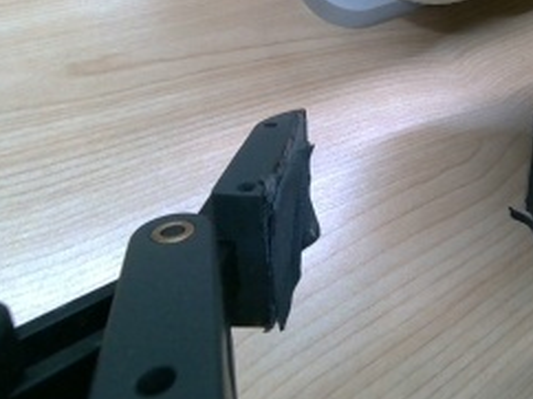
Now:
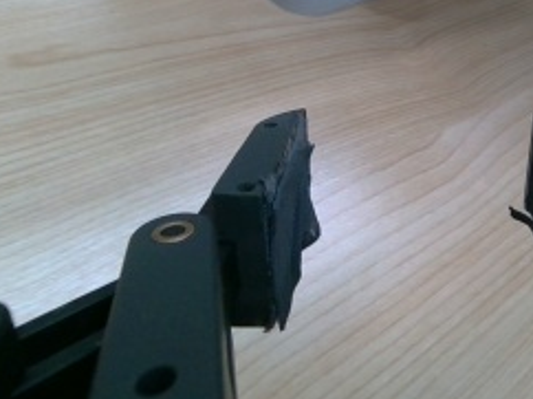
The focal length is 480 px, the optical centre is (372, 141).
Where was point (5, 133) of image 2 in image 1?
[63, 140]
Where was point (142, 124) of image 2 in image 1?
[190, 133]
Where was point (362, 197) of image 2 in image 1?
[402, 210]
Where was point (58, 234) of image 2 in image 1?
[112, 240]
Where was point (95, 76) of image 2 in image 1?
[147, 85]
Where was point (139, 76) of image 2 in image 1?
[188, 85]
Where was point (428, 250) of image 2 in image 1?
[467, 265]
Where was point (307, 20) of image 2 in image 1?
[348, 32]
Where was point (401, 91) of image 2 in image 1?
[441, 104]
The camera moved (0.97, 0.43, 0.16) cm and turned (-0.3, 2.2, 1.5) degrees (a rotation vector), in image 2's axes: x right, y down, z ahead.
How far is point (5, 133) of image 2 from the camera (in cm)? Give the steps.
Match in image 1: (63, 140)
Lens distortion: small
Without the rotation = (63, 140) rotated by (0.3, -2.2, -1.5) degrees = (36, 146)
Parallax in x = 36 − 5 = 31 px
Pixels from centre = 36 − 372 = -336 px
Depth = (focal length × move right − pixels from centre × move ahead) / parallax = (480 × 0.97 − (-336) × 0.16) / 31 = (465.6 − (-53.76)) / 31 = 519.36 / 31 = 16.8 cm
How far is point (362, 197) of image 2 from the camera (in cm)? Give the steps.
Match in image 1: (402, 210)
Lens distortion: small
Without the rotation = (402, 210) rotated by (0.3, -2.2, -1.5) degrees = (385, 207)
Parallax in x = 385 − 362 = 23 px
Pixels from centre = 385 − 372 = 13 px
Depth = (focal length × move right − pixels from centre × move ahead) / parallax = (480 × 0.97 − 13 × 0.16) / 23 = (465.6 − 2.08) / 23 = 463.52 / 23 = 20.2 cm
